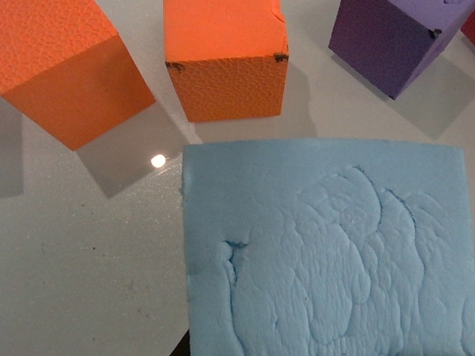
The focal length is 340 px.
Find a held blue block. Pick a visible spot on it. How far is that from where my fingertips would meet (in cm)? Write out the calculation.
Where the fingertips would meet: at (299, 268), depth: about 10.2 cm
Held blue block: at (324, 270), depth: about 6.2 cm
Ahead = object depth - fingertip depth = 6.2 - 10.2 = -4.0 cm
Right of the fingertips: about 0.1 cm
Down from the fingertips: about -0.8 cm
Total distance = sqrt(ahead^2 + right^2 + down^2) = sqrt((-4.0)^2 + 0.1^2 + (-0.8)^2) = 4.1 cm
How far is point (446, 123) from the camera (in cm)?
22.2
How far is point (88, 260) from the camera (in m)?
0.189
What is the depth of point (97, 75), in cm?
16.8
